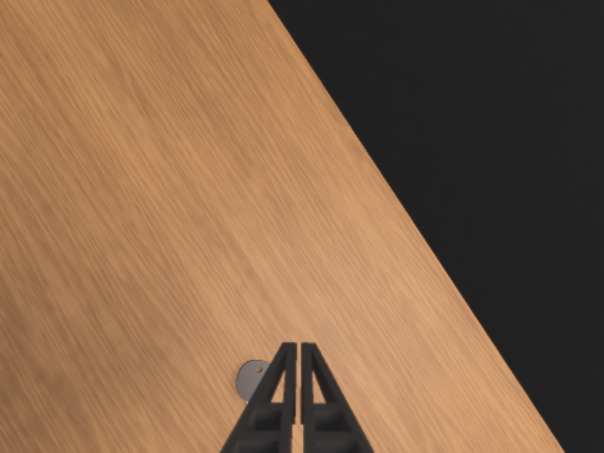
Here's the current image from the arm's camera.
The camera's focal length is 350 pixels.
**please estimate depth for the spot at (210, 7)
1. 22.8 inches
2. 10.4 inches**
2

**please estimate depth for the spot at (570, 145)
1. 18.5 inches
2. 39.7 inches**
1

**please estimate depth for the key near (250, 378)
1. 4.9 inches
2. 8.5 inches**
2

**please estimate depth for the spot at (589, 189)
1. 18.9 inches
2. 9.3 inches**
1

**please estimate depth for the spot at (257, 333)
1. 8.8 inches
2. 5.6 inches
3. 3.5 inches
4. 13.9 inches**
1

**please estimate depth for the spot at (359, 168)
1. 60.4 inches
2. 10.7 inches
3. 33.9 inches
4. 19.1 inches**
2

